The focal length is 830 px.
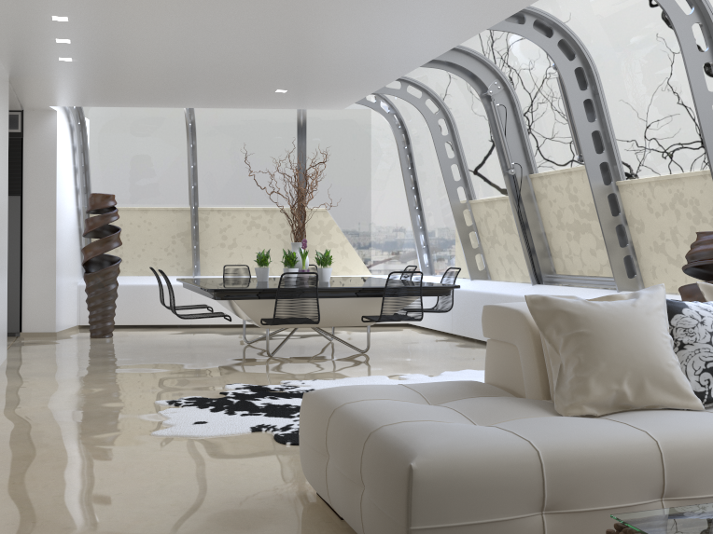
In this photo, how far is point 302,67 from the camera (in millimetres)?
8054

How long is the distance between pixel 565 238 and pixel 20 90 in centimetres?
621

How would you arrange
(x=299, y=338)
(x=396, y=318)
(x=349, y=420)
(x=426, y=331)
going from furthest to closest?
(x=426, y=331) → (x=299, y=338) → (x=396, y=318) → (x=349, y=420)

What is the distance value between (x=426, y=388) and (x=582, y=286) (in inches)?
204

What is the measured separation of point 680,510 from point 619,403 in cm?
106

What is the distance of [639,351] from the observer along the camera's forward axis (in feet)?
10.6

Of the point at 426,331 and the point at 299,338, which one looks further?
the point at 426,331

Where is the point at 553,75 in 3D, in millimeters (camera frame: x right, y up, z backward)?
(1923, 1863, -7985)

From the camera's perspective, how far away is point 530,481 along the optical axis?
104 inches

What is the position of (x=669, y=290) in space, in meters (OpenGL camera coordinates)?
(2.76, -0.20, -7.28)

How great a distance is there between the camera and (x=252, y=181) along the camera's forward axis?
1190 cm

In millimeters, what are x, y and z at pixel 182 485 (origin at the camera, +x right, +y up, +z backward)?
(-818, -1026, -3939)

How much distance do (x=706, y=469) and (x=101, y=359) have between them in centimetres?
676

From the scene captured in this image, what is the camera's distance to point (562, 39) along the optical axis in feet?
24.4

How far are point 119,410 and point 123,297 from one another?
6.16m

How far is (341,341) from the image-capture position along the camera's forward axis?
9.04 metres

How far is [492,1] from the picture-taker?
5.89 metres

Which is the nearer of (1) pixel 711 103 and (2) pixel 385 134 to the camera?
(1) pixel 711 103

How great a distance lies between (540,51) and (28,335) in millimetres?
7187

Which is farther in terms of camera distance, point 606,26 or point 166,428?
point 606,26

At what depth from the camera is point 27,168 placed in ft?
34.7

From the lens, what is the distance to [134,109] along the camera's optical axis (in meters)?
11.4

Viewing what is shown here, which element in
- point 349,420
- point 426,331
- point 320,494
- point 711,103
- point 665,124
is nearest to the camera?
point 349,420
